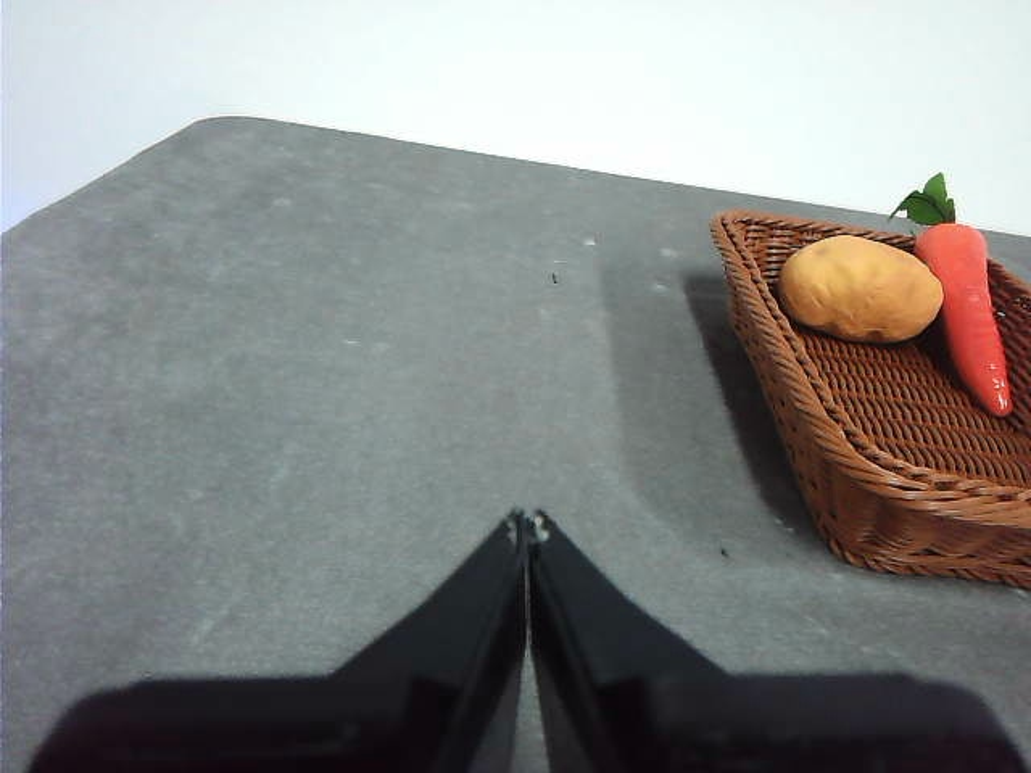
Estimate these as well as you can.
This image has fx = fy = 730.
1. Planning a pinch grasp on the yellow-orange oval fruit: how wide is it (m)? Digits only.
0.061
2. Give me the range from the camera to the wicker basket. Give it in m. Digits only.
0.258
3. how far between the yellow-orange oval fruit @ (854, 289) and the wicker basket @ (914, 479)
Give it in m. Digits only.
0.202
